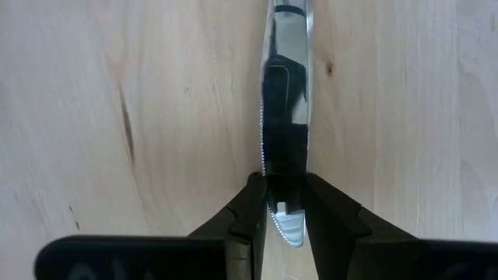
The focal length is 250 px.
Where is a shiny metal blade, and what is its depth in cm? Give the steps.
Pixel: (285, 63)
Edge pixels: (259, 122), (308, 123)
Apparent size = √((308 − 259)² + (123 − 122)²) = 49 px
Physical size ≈ 1.9 cm
Depth = focal length × physical size / apparent size = 250 × 1.9 / 49 = 9.7 cm
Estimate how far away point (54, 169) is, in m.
0.115
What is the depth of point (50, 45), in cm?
10.4
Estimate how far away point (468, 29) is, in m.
0.097
